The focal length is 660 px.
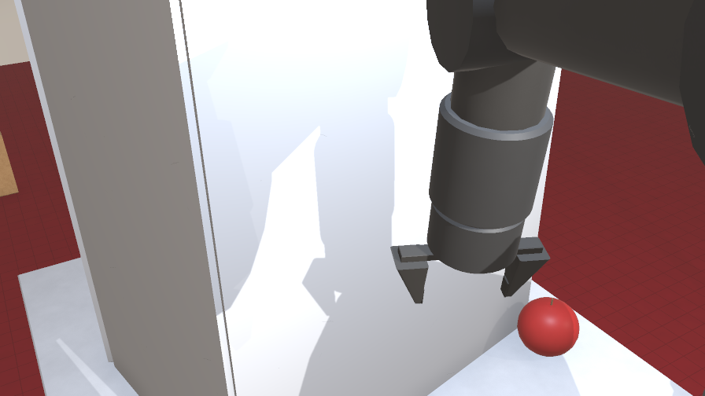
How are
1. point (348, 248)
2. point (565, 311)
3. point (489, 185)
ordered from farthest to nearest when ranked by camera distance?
point (565, 311), point (348, 248), point (489, 185)

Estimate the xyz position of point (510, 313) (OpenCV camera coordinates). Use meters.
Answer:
(0.217, 0.158, 0.908)

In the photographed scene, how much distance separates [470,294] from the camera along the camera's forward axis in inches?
32.03

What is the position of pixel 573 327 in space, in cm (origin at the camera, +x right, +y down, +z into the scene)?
(28.6, 16.7, 85.6)

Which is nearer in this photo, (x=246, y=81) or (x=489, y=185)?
(x=489, y=185)

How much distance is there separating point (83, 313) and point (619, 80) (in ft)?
3.008

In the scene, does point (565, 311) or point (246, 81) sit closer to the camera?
point (246, 81)

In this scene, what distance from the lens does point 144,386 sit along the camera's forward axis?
803 millimetres

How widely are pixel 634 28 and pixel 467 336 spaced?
2.203ft

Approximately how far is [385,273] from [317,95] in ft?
0.742

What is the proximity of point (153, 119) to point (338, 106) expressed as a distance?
0.149m

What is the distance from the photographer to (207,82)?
45.7cm

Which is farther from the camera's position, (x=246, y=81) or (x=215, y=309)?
(x=215, y=309)

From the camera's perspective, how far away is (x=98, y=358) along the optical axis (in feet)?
2.955

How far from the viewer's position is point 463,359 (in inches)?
33.96

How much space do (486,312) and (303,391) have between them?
30.5 centimetres

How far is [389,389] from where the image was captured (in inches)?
30.10

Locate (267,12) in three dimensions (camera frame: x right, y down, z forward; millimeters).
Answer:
(-61, -132, 470)

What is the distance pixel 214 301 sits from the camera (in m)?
0.539

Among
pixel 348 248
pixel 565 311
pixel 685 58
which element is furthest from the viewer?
pixel 565 311

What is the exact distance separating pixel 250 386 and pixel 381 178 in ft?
0.739

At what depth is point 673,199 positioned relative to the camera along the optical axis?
2.589 m

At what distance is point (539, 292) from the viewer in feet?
3.321
